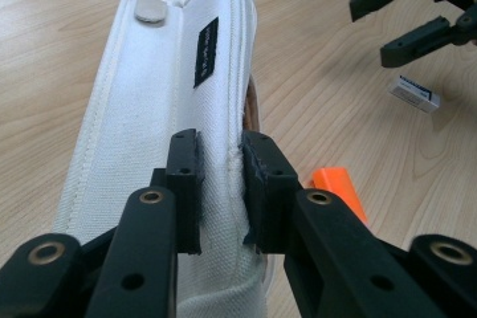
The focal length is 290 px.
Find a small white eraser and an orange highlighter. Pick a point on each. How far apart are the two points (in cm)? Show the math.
Small white eraser: pixel (408, 90), depth ≈ 27.0 cm
Orange highlighter: pixel (330, 178), depth ≈ 19.3 cm
Gap across the image ≈ 13.4 cm
Depth gap = 27.0 − 19.3 = 7.7 cm
Straight-line distance = √(gap across the image² + depth gap²) = √(13.4² + 7.7²) = 15.5 cm
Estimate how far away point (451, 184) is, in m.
0.23
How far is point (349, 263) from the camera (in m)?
0.05
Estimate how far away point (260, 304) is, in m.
0.09
